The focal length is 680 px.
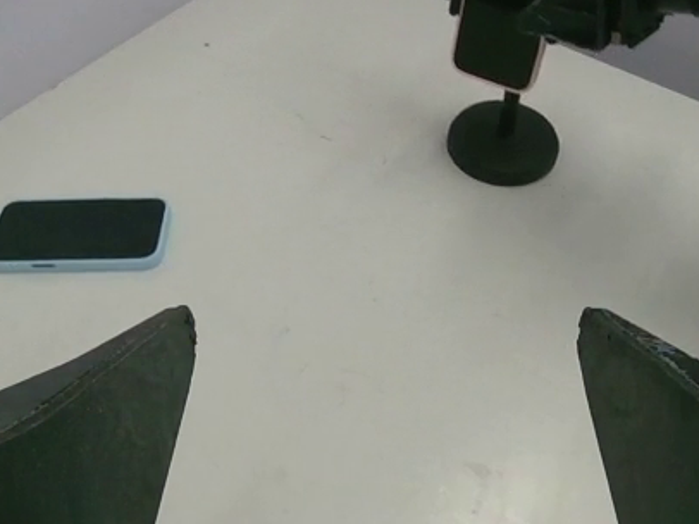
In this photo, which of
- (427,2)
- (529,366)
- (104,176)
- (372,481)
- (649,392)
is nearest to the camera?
(649,392)

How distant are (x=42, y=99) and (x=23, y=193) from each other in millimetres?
136

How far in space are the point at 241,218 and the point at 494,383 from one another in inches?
10.57

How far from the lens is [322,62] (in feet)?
2.48

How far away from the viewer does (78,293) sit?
0.57 meters

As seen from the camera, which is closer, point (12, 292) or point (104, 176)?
point (12, 292)

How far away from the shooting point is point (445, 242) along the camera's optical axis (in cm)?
60.0

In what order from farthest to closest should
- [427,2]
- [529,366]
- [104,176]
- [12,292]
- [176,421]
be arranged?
[427,2], [104,176], [12,292], [529,366], [176,421]

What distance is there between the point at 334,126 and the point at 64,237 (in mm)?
276

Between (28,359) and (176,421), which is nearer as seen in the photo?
(176,421)

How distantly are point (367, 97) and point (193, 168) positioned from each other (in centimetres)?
19.9

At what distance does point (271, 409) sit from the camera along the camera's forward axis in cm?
50.9

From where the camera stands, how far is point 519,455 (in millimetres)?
483

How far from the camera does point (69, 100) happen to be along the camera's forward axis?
0.72 metres

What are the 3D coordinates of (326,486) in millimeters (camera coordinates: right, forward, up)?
(-16, 473, -156)

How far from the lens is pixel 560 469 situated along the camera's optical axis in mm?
476

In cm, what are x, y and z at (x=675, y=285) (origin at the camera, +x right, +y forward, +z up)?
(28.4, 56.9, -2.0)

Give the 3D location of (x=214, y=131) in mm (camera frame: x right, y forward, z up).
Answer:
(-136, 689, 131)

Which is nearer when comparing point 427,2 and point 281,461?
point 281,461

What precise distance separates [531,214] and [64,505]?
569 mm

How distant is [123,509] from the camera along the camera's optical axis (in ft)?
0.37

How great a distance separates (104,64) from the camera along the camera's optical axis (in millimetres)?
755

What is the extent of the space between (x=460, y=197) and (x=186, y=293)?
0.26 metres
